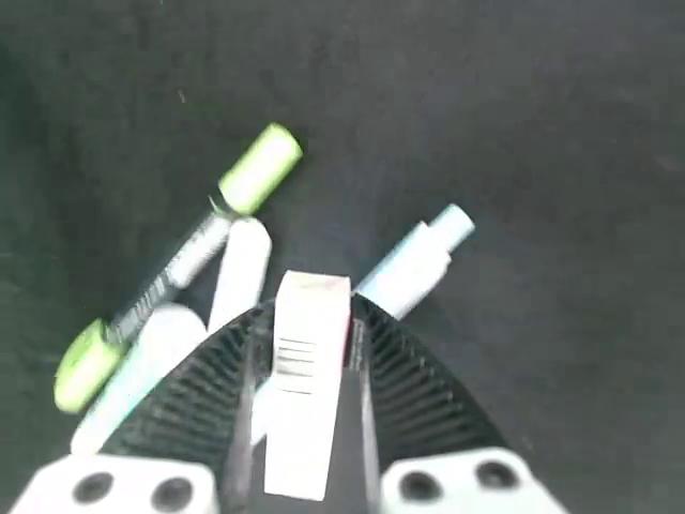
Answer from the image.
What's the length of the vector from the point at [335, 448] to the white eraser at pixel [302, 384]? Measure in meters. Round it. 0.08 meters
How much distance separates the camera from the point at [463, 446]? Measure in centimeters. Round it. 9 centimeters
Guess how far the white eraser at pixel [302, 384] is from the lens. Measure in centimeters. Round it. 13 centimeters
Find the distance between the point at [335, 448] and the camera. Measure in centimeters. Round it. 20 centimeters
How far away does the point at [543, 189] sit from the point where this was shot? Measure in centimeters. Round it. 14 centimeters
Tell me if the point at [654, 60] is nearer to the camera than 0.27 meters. yes
